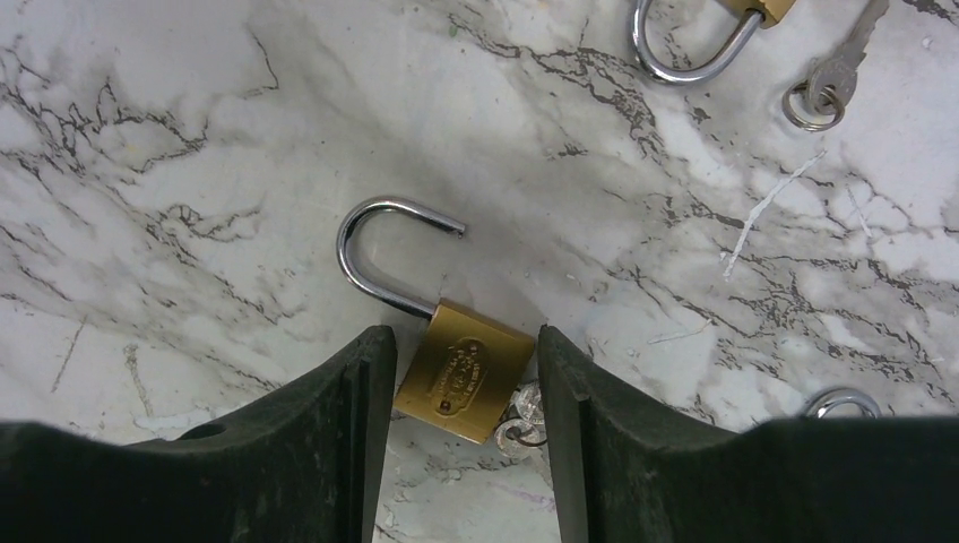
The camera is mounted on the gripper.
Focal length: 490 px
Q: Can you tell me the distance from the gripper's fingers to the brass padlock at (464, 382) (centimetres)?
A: About 1.4cm.
